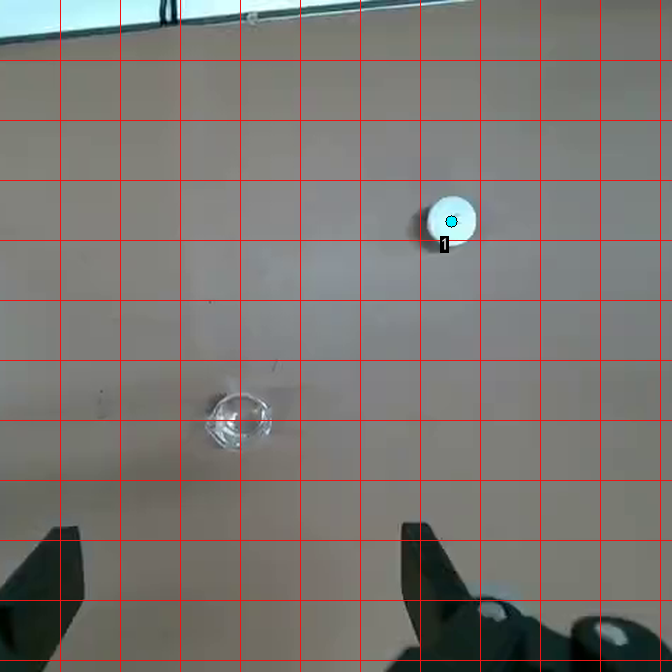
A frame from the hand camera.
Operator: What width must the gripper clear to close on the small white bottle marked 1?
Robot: about 54 mm
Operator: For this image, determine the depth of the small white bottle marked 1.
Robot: about 572 mm
